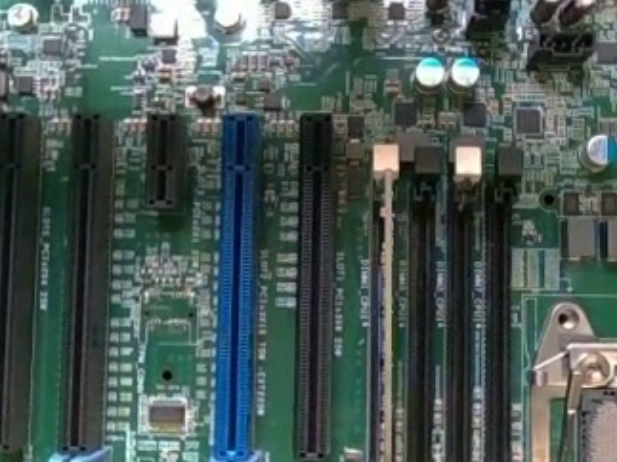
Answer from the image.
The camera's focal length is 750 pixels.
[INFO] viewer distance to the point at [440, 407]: 197 millimeters
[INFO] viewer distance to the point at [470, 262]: 201 millimeters
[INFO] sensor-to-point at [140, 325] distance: 206 millimeters
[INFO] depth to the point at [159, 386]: 204 millimeters
